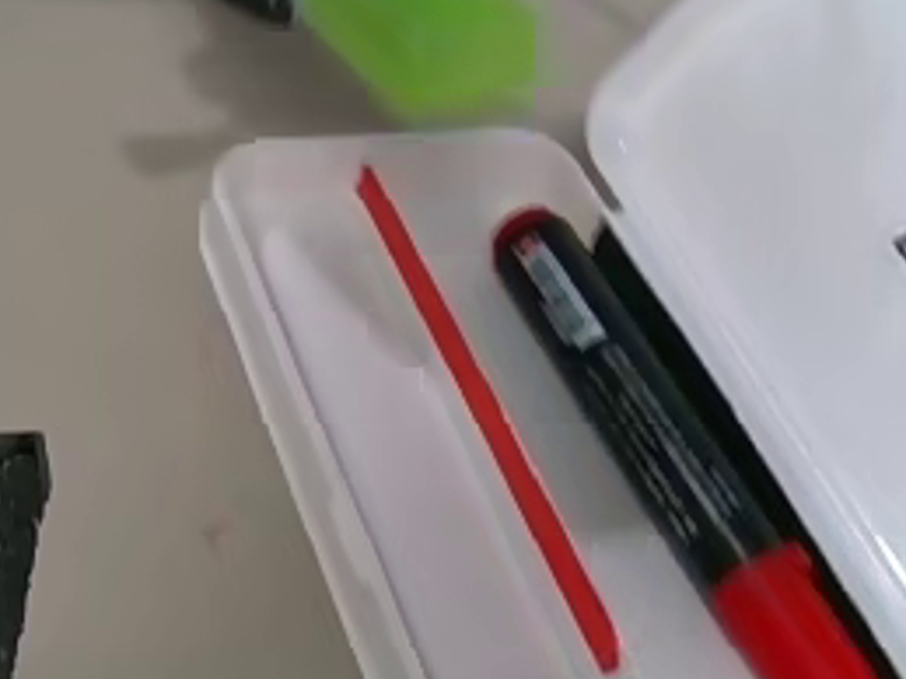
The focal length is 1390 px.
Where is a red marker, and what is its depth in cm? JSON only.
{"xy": [760, 586], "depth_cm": 24.5}
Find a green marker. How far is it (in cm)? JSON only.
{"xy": [435, 33], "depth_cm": 23.3}
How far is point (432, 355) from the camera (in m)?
0.284
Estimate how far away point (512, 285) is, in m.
0.290
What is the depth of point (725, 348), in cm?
28.1
